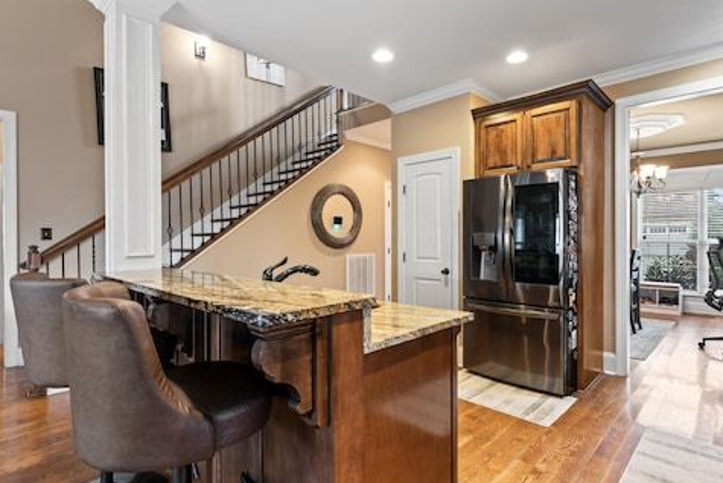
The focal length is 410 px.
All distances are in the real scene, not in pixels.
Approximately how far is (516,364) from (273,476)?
2.38 m

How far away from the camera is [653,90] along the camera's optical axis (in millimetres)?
3216

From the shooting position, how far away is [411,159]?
4.26m

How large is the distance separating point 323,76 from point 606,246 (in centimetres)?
300

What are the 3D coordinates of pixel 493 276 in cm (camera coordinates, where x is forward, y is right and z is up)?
(335, 113, -29)

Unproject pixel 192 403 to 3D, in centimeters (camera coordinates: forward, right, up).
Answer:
(126, -49, -47)

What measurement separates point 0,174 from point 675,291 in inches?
365

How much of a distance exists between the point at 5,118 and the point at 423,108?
3946mm

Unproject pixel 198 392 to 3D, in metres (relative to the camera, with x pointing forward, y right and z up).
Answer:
(1.32, -0.50, -0.47)

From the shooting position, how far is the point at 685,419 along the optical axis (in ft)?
8.44

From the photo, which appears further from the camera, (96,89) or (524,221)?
(96,89)

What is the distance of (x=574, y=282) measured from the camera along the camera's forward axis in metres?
3.03

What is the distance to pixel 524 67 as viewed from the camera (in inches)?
134

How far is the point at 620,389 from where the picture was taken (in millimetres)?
3144

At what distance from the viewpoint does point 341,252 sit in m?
5.85

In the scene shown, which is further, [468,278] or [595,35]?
[468,278]

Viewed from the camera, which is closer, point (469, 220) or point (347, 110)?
point (469, 220)

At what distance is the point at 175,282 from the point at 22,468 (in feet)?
5.33

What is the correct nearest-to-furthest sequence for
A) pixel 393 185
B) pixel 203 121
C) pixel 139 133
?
pixel 139 133 → pixel 393 185 → pixel 203 121

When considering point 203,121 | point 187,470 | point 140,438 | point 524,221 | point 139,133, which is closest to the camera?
point 140,438

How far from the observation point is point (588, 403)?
2.91 meters

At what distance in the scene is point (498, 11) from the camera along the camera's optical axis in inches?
101

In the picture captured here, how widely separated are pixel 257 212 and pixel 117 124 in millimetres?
2391
